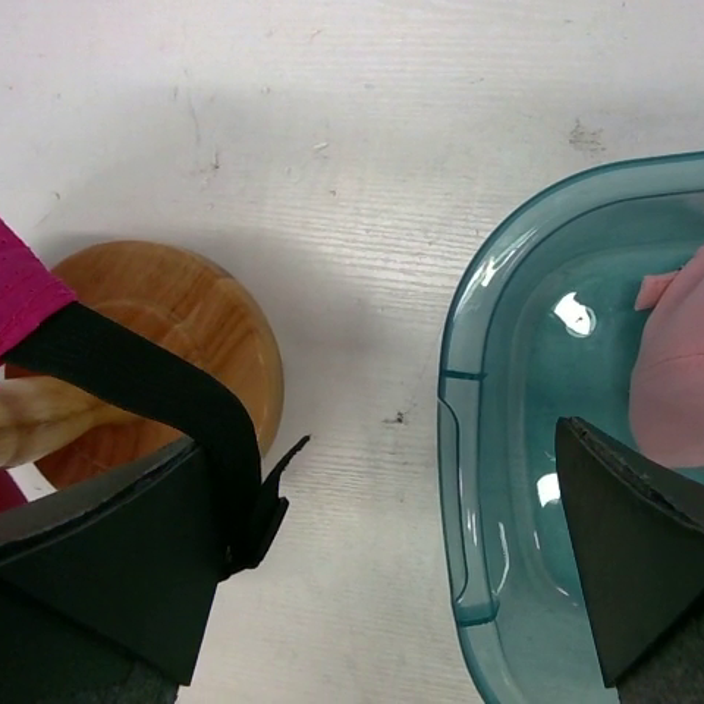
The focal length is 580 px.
If this photo were rotated 180 degrees, which side would the translucent teal oval tray seen at (541,333) be on, right or left? left
Does the translucent teal oval tray seen at (541,333) appear somewhere other than right of the photo's centre? no
